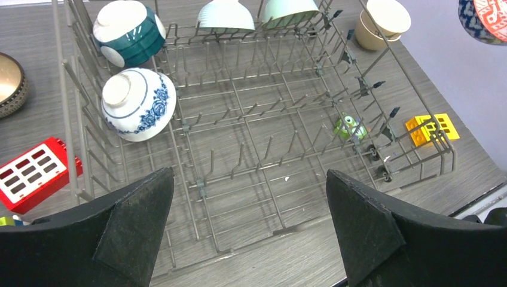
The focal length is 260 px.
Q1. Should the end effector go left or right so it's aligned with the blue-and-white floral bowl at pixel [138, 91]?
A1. Left, I think.

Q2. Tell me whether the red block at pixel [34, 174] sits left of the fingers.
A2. Yes

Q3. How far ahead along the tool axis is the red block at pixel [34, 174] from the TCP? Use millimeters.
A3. Something like 118 mm.

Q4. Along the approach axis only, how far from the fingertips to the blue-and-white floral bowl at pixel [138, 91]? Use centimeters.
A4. Close to 20.4 cm.

